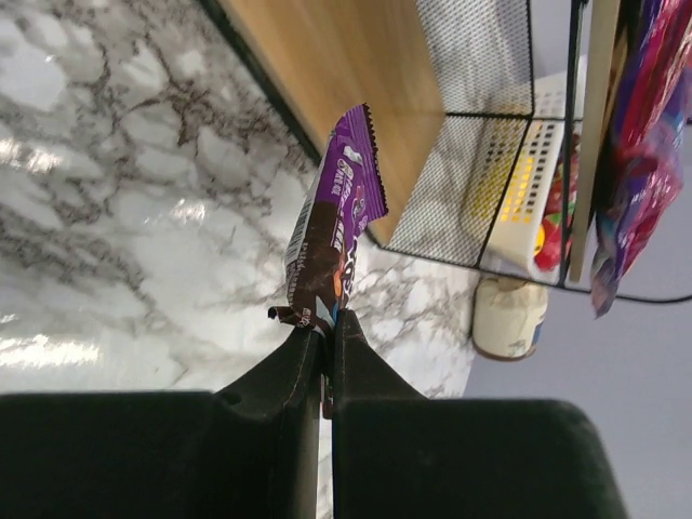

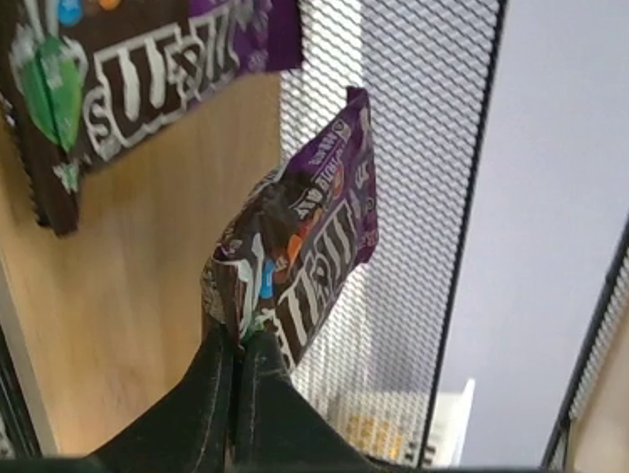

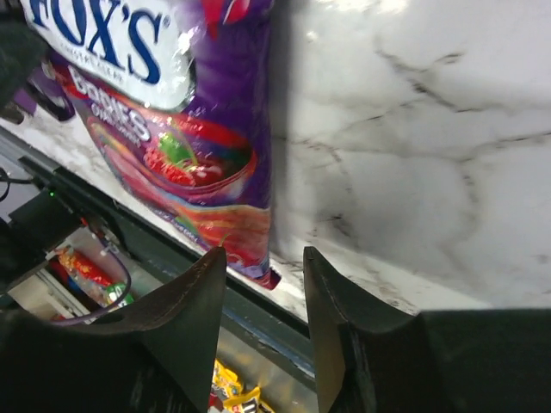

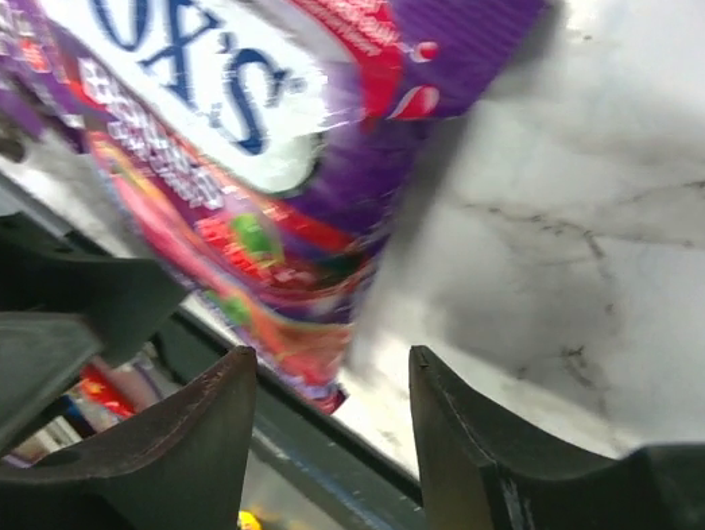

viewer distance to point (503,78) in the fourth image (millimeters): 94
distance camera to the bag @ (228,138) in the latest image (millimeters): 109
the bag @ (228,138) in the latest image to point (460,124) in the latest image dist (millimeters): 47
